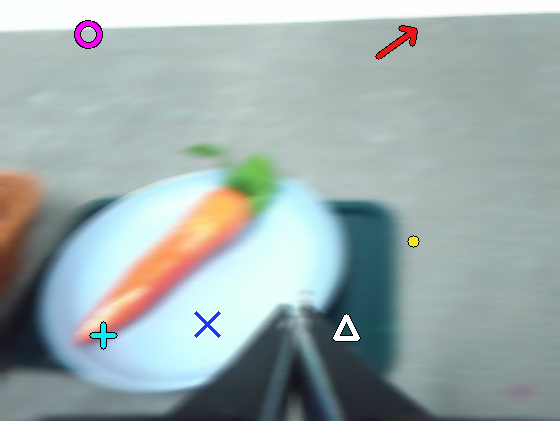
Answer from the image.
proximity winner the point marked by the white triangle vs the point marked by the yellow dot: point marked by the white triangle
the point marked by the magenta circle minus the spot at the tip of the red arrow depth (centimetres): 11.3
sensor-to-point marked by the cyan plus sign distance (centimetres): 33.5
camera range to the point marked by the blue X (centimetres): 34.4
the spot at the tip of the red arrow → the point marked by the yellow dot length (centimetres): 37.6
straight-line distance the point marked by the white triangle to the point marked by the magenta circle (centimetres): 63.7
